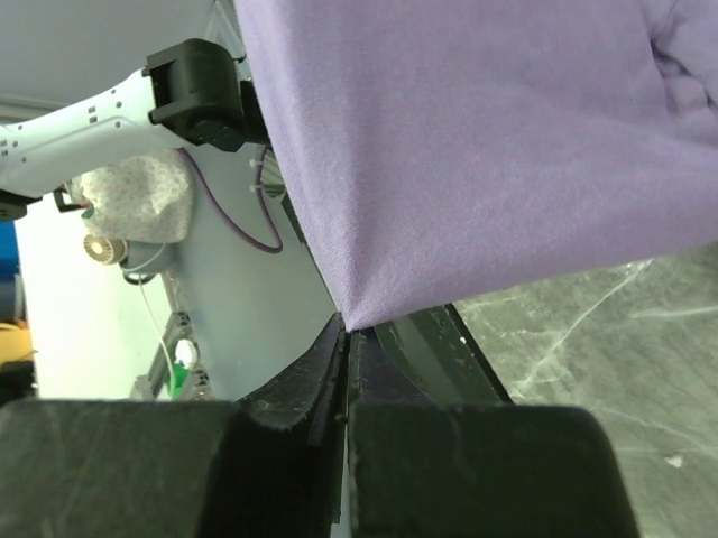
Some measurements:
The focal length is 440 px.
viewer distance to the surface at (176,464)	31 millimetres
measured depth of the surface at (587,370)	277 millimetres
depth to the surface at (278,517)	50 millimetres
farther item, the surface at (28,149) vs the surface at (569,68)	The surface at (28,149)
range to the surface at (469,429)	32 millimetres
estimated depth of the surface at (137,231)	727 millimetres
